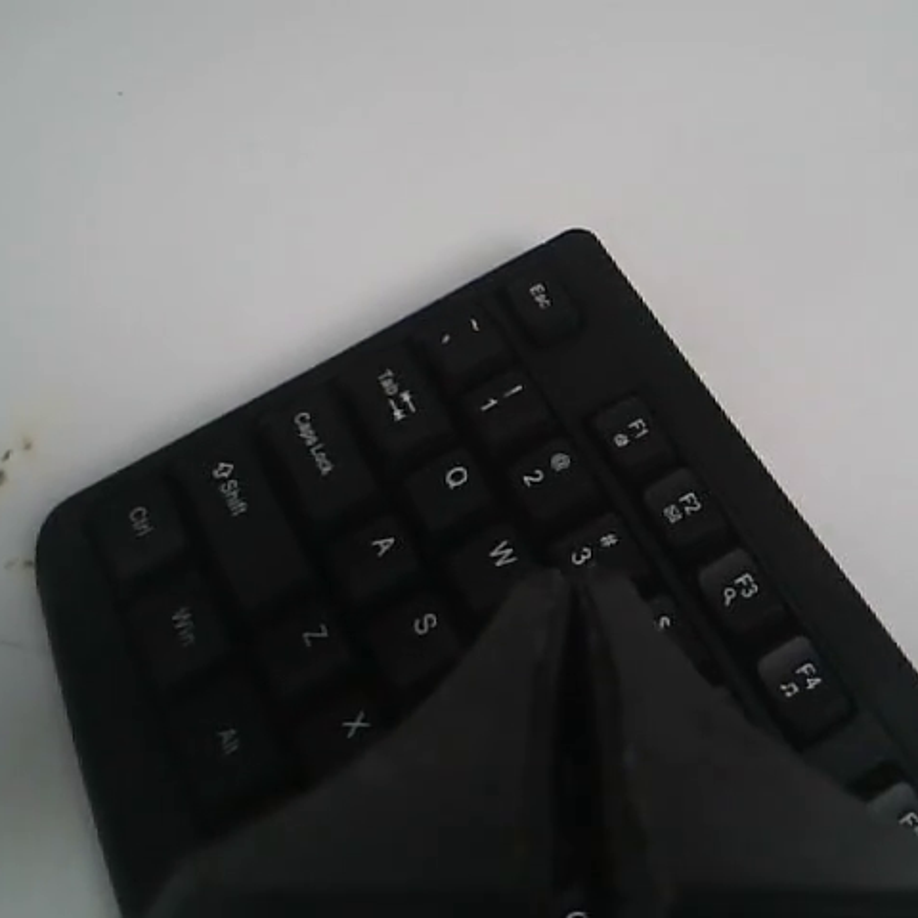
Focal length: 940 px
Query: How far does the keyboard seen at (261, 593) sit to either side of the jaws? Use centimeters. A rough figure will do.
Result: Roughly 6 centimeters to the left.
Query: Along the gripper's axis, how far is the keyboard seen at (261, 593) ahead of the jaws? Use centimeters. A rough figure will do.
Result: The keyboard seen at (261, 593): 6 centimeters.
